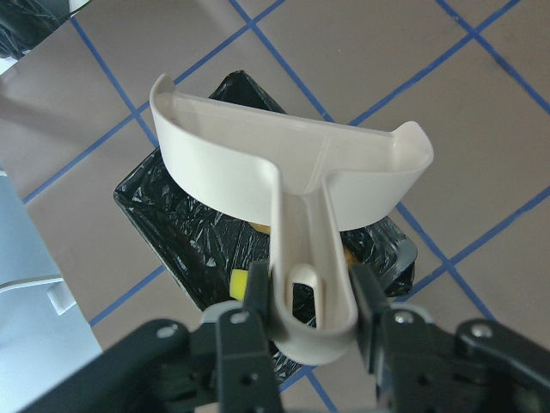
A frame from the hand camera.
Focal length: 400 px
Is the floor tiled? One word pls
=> Yes
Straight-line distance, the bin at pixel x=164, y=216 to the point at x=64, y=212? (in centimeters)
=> ~21.0 cm.
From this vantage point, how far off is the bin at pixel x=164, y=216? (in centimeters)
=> ~56.2 cm.
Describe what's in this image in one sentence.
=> A gripper holds a white dustpan by its handle above a bin lined with a black plastic bag, on a brownish tiled floor with blue grout lines.
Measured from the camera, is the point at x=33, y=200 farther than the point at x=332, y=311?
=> Yes.
